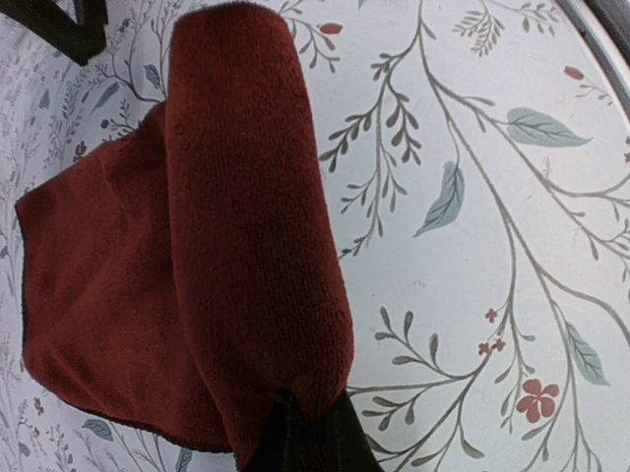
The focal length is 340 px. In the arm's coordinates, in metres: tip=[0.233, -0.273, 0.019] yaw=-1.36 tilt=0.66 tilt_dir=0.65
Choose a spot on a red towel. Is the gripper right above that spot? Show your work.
Red towel: pixel (184, 292)
Going straight down, the gripper lands at: (313, 400)
Gap right in the image: about -0.035 m
Gap up in the image: about 0.033 m
Image right, in the arm's axes = (cos(yaw), sin(yaw)) = (cos(-1.36), sin(-1.36)) = (0.209, -0.978)
Image up, in the arm's axes = (-sin(yaw), cos(yaw)) = (0.978, 0.209)
Move = gap right * image right + gap up * image up = -0.035 * (0.209, -0.978) + 0.033 * (0.978, 0.209) = (0.025, 0.041) m
Goal = tip + move = (0.233, -0.273) + (0.025, 0.041) = (0.258, -0.232) m
Distance to move = sqrt(0.025^2 + 0.041^2) = 0.048 m
Lined up (within 0.02 m)? 0.048 >= 0.02, so no
